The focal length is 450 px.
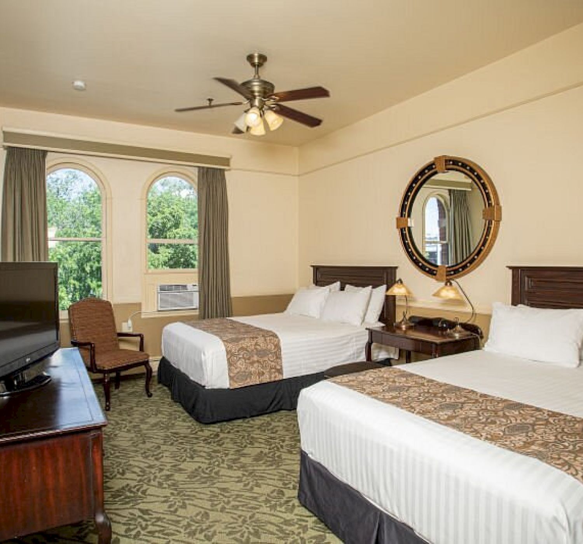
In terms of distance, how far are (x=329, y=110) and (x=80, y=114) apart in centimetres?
271

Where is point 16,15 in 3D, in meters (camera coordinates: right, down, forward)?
(-1.79, -1.67, 2.90)

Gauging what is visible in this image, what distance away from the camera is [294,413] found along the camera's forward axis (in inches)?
159

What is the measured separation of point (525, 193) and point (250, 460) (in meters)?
2.93

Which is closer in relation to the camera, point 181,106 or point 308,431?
point 308,431

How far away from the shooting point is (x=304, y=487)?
2488mm

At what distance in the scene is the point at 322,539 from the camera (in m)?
2.22

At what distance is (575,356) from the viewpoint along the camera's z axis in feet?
9.05

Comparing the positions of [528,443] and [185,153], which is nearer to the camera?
[528,443]

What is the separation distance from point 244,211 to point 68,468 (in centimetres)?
457

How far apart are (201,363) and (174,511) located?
1.33 meters

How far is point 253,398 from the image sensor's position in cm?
386

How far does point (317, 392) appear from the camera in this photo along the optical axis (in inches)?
93.3

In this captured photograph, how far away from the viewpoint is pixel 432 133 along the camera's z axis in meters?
4.32

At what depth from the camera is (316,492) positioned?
2.38 metres

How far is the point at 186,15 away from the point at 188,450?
3.02 m

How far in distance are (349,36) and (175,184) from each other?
3123 millimetres

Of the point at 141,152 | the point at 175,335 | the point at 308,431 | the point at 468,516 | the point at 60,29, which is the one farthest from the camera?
the point at 141,152

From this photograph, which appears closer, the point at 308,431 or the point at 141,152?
the point at 308,431

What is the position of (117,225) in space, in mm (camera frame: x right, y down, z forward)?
(-2039, -541, 5234)

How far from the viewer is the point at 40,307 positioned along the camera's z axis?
2602 millimetres

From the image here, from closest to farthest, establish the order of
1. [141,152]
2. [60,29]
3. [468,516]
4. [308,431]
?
[468,516] < [308,431] < [60,29] < [141,152]

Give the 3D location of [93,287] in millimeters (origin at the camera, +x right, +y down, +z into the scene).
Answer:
(-2323, 185, 5227)
